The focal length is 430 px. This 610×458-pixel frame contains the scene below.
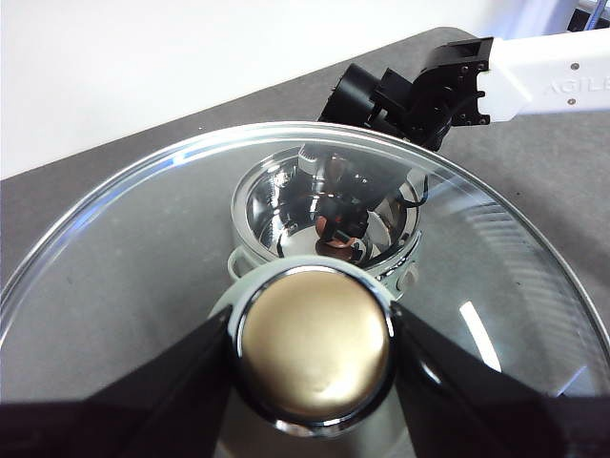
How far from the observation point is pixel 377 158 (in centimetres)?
23.3

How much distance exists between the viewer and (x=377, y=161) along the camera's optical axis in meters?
0.23

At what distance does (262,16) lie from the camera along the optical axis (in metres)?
0.83

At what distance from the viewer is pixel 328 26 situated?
36.81 inches

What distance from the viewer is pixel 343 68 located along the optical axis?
3.290 feet

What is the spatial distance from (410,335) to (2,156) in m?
0.83

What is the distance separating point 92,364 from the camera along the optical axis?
1.754 ft

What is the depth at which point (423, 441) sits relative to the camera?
98mm

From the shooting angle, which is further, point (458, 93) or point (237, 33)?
point (237, 33)

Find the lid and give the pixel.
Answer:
(144,259)

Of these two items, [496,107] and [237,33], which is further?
[237,33]

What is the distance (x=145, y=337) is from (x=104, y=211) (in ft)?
1.10

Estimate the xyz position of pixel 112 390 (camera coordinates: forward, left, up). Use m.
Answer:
(0.083, 0.038, -0.031)

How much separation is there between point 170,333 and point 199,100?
1.800 feet

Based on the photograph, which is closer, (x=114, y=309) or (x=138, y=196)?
(x=138, y=196)

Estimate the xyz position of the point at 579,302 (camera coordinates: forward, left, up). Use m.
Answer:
(0.190, -0.117, -0.032)

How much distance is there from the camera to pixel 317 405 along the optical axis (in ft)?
0.33

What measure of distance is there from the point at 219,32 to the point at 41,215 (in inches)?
17.45
